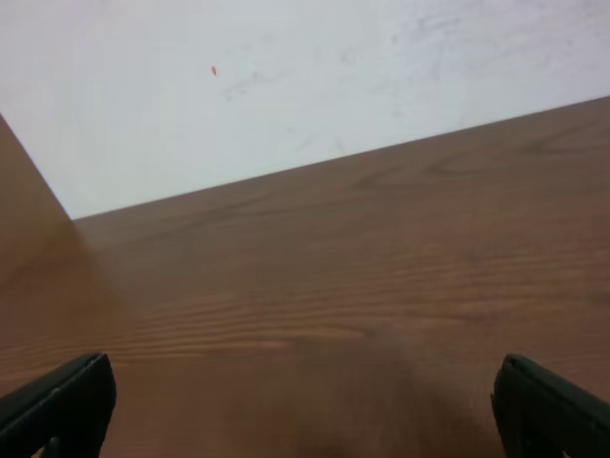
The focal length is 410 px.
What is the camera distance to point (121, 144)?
0.641m

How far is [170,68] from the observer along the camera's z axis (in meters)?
0.573

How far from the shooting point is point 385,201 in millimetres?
480

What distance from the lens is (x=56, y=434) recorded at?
0.247ft

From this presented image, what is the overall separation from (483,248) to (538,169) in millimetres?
146

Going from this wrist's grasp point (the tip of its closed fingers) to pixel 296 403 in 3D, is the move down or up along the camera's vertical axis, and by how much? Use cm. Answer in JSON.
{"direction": "down", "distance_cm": 8.9}

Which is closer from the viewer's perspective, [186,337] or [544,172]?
[186,337]

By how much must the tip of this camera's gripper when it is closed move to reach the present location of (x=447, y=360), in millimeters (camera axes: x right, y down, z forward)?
(100, 56, 188)

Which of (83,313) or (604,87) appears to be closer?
(83,313)

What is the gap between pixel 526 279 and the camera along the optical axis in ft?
1.062

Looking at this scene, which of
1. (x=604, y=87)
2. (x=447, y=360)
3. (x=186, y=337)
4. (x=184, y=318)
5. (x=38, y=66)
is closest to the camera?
(x=447, y=360)

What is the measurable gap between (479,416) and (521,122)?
0.435 metres

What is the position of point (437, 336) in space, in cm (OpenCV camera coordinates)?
(9.7, 7.8, 30.2)

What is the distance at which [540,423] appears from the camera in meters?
0.078

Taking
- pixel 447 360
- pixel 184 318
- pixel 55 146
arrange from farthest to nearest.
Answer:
pixel 55 146
pixel 184 318
pixel 447 360

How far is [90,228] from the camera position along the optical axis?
0.672 m

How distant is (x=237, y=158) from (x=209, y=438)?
1.432 ft

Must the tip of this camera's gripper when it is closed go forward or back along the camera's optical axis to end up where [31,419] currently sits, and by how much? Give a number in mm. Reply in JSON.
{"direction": "back", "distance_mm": 28}

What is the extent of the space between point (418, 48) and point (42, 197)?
2.064 ft

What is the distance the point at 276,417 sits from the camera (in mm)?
284

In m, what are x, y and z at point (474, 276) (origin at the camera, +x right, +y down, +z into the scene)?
(0.140, 0.039, 0.342)

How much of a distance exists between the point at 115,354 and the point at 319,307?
0.203 m

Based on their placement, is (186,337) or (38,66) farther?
(38,66)

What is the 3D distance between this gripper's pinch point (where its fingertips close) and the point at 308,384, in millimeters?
219

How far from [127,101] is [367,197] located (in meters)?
0.383

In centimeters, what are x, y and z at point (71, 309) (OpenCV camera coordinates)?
(-27.5, 9.5, 48.1)

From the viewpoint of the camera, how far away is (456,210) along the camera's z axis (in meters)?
0.425
